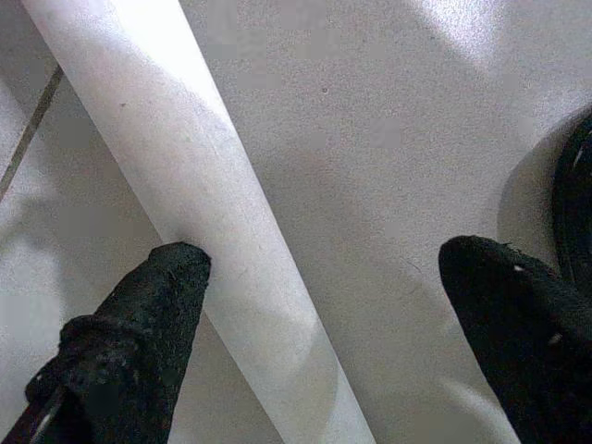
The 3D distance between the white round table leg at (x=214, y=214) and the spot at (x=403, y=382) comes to 5 in.
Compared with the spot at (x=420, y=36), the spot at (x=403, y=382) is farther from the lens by 2 in.
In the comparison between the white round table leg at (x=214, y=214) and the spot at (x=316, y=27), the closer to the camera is the white round table leg at (x=214, y=214).
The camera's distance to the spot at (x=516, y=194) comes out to 6 in.
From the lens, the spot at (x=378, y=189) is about 6 in away.
